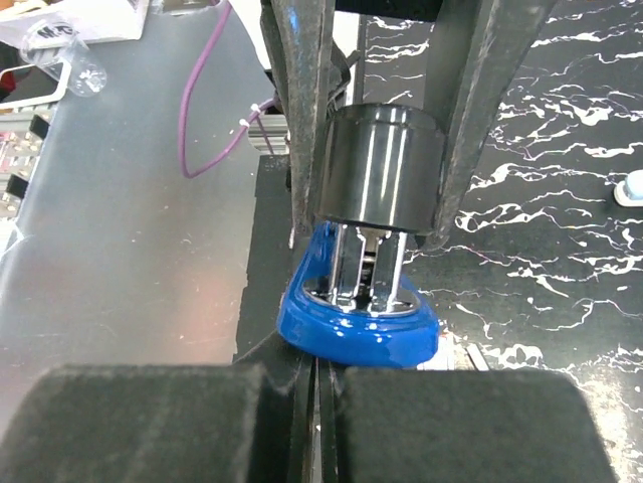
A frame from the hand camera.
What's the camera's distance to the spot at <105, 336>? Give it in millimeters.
509
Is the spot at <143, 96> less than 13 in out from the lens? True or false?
False
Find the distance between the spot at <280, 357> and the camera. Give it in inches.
3.3
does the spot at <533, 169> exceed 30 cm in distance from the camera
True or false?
True
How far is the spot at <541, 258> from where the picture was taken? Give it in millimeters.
445
